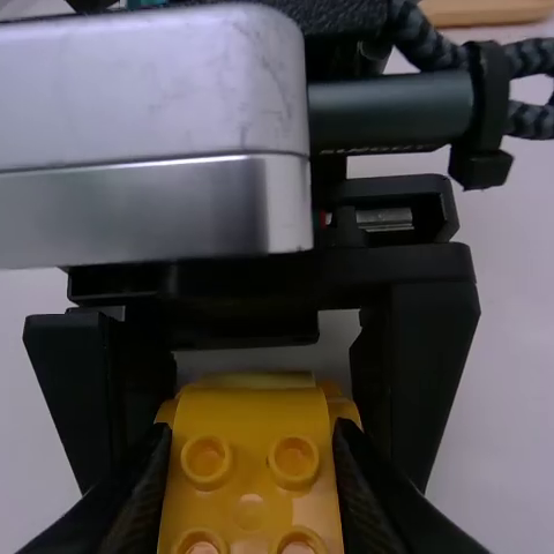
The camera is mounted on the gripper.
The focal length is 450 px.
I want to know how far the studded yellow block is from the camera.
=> 0.085 m
